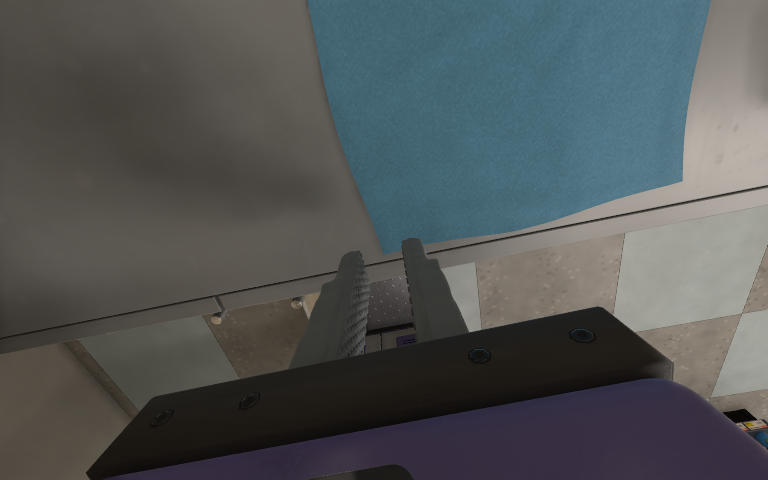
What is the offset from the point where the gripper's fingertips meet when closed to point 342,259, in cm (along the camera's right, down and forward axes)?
(-2.4, -0.3, -1.2)

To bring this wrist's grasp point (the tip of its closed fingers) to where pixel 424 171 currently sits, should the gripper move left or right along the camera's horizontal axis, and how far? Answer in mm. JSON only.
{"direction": "right", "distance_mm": 29}

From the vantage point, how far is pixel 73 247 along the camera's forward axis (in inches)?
9.98

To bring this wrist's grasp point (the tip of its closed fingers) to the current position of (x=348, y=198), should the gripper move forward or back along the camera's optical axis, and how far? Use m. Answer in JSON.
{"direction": "forward", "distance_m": 0.057}

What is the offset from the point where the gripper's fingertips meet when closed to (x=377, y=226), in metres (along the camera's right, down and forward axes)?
(-0.006, -0.025, 0.066)

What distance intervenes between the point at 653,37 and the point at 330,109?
212 millimetres

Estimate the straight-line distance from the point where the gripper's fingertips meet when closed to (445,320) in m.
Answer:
0.091

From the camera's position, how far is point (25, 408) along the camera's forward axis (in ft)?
4.089

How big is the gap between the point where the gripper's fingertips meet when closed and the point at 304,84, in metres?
0.130

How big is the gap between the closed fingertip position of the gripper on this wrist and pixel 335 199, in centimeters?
8.2

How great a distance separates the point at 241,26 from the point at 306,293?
0.659 feet

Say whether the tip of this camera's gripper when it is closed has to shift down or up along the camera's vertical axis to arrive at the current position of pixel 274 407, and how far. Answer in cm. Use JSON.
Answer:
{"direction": "down", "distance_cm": 2.1}

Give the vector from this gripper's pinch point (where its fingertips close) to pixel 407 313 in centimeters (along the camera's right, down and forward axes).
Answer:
(8.6, 25.9, 98.0)

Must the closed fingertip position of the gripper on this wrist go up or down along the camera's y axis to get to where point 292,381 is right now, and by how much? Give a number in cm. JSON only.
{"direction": "down", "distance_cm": 1.8}

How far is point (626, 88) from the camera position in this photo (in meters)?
0.213

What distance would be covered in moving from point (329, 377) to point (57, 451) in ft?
6.687

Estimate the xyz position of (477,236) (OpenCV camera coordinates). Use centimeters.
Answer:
(7.7, -0.3, 25.8)

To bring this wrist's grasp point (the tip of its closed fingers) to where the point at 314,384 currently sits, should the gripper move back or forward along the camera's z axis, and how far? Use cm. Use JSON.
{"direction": "back", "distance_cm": 11.7}

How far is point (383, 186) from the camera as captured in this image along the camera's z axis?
0.237 meters

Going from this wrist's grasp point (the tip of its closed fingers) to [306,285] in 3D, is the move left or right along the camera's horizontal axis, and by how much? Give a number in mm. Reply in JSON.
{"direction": "left", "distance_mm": 70}
